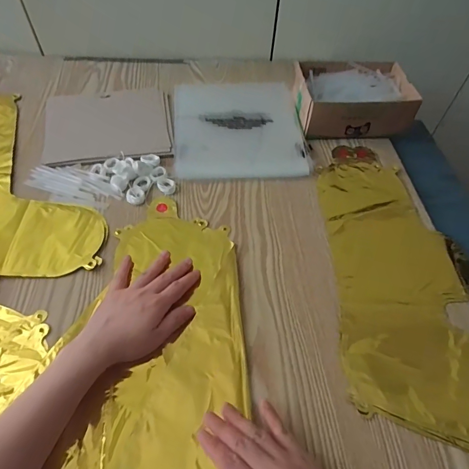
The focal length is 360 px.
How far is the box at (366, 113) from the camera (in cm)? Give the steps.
Opposite edges: (295, 101), (422, 101)
Real size ≈ 22.0 cm
Apparent size = 422 - 295 = 127 px
Distance from the camera = focal length · real size / apparent size = 360 · 22.0 / 127 = 62.4 cm
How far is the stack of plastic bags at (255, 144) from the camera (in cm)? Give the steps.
Opposite edges: (174, 132), (302, 132)
Real size ≈ 21.4 cm
Apparent size = 302 - 174 = 128 px
Distance from the camera = focal length · real size / apparent size = 360 · 21.4 / 128 = 60.2 cm
